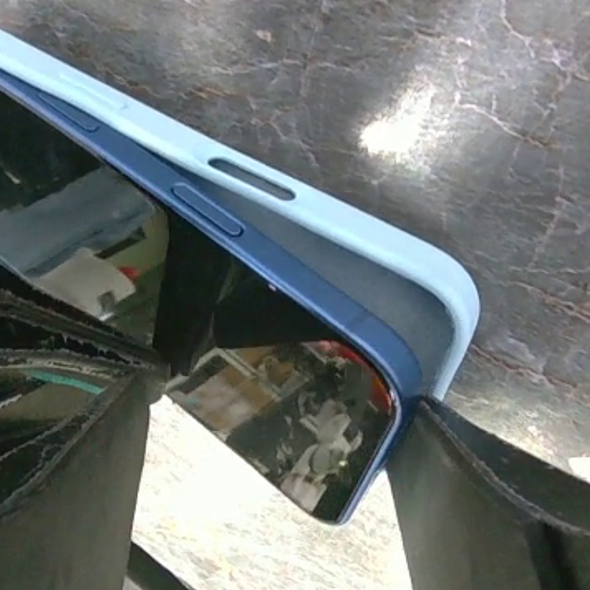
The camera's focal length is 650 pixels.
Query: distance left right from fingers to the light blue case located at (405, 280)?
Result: Roughly 2.6 cm to the right for the light blue case located at (405, 280).
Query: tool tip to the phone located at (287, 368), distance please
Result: About 1.0 cm from the phone located at (287, 368).
